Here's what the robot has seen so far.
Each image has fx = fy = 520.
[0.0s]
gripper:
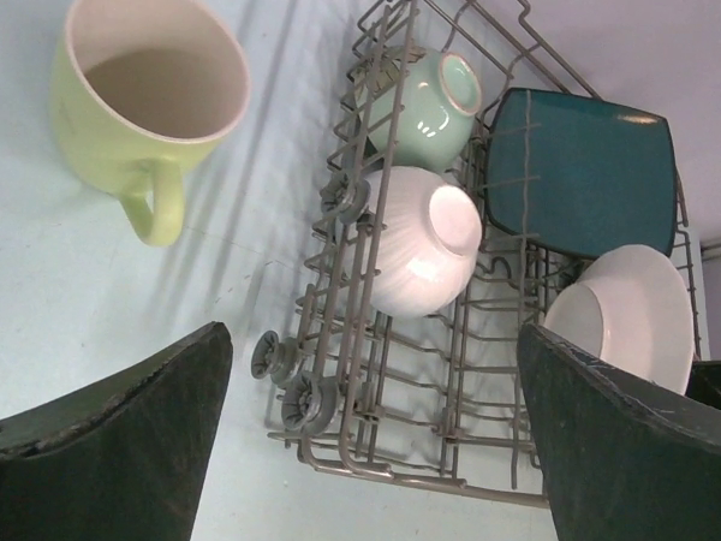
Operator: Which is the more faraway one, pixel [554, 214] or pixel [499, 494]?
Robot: Pixel [554, 214].
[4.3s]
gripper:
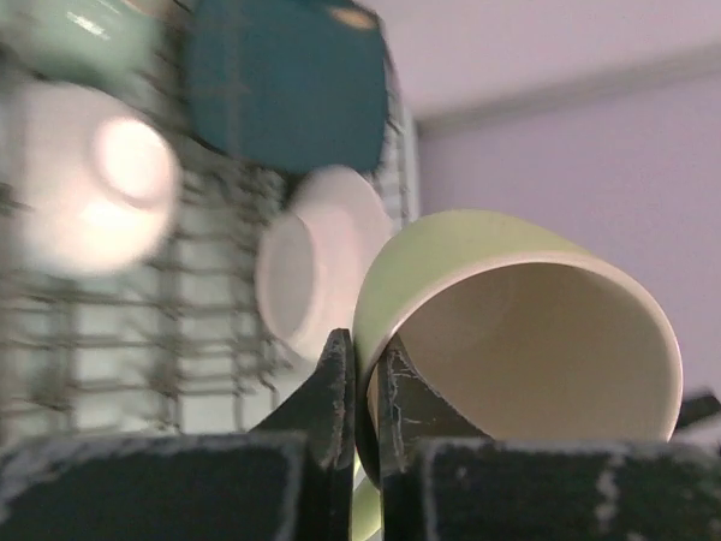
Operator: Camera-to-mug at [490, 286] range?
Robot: 174 mm.
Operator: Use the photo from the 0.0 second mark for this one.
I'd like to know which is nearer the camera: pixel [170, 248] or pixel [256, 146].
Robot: Pixel [170, 248].
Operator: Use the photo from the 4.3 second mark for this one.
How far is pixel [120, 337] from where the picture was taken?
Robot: 364 mm.
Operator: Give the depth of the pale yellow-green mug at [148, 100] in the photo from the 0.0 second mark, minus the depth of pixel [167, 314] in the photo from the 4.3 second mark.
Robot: -102 mm.
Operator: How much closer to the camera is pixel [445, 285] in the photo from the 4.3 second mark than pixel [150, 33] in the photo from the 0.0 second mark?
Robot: 158 mm.
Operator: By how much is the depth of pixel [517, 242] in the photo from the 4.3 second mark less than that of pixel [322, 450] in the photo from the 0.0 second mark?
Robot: 228 mm.
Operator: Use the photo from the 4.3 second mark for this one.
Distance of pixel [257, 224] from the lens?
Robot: 511 mm.
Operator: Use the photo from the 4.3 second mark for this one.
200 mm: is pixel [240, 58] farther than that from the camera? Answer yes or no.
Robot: Yes.
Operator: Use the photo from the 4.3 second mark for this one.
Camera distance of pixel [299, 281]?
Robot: 383 mm.
